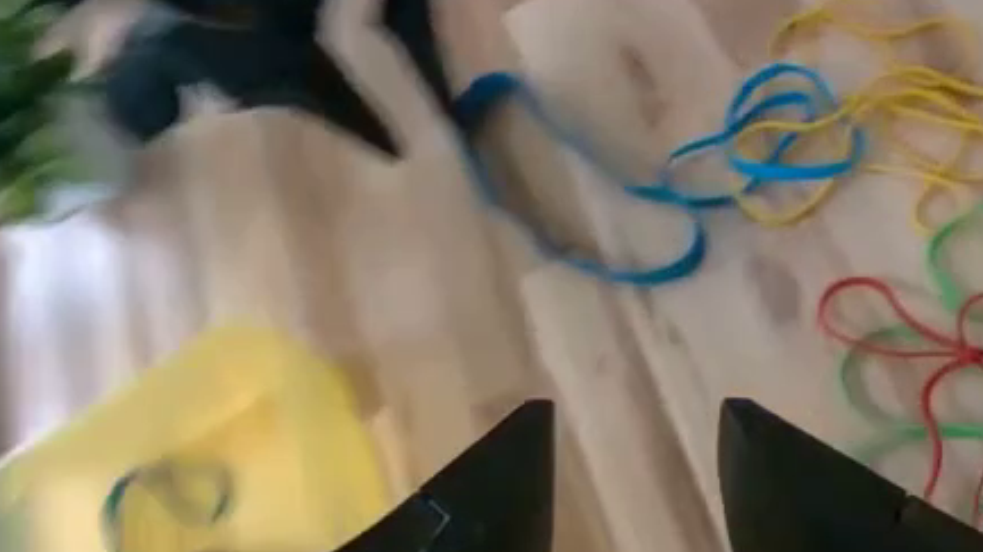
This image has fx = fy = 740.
Prompt: how far to the shallow translucent yellow plastic bin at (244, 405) from the fingertips
Response: 347 mm.

